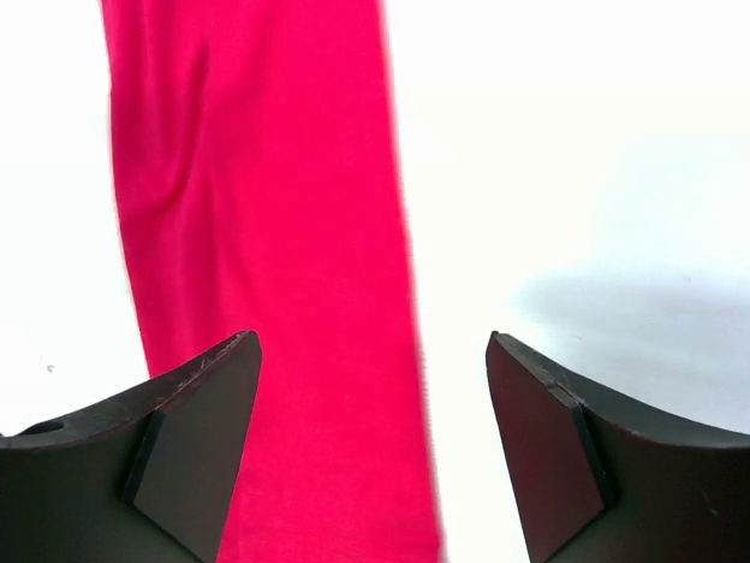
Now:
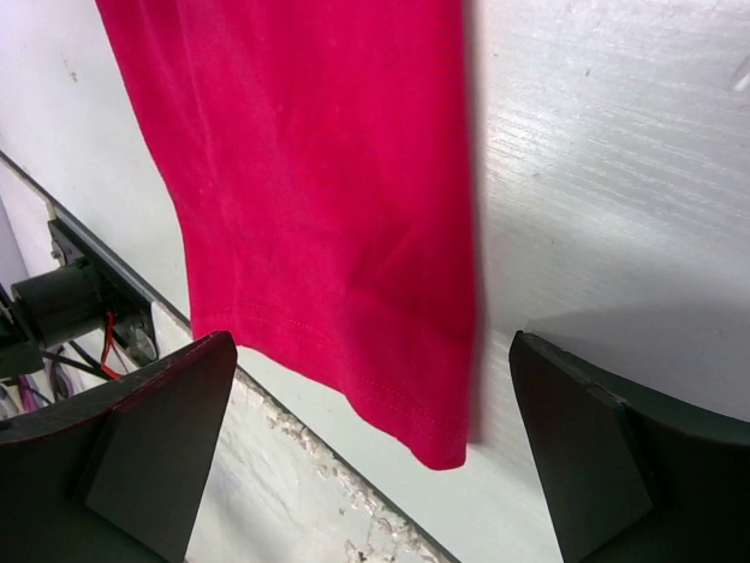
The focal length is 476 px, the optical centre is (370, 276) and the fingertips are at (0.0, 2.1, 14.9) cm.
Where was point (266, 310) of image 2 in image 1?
[269, 533]
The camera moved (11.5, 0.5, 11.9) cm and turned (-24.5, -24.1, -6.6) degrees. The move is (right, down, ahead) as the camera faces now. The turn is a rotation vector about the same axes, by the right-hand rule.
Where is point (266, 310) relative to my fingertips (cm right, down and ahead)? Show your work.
In image 1: (269, 533)
Lens distortion: small
Corrected for the turn = (269, 533) rotated by (24.5, 24.1, 6.6) degrees = (460, 305)
Parallax in x = 460 - 266 = 194 px
Pixels from centre = 460 - 370 = 90 px
Depth = (focal length × move right - pixels from centre × move ahead) / parallax = (476 × 11.5 - 90 × 11.9) / 194 = (5474 - 1071) / 194 = 4403 / 194 = 22.7 cm
Right of the camera = (x - centre x) × depth / focal length = (266 - 370) × 22.7 / 476 = -5.0 cm
Down from the camera = (y - centre y) × depth / focal length = (310 - 276) × 22.7 / 476 = 1.6 cm
Offset = (right, down, depth) - fingertips = (-5.0, 1.6, 22.7) - (0.0, 2.1, 14.9) = (-5.0, -0.5, 7.8) cm
Between the fingers? no
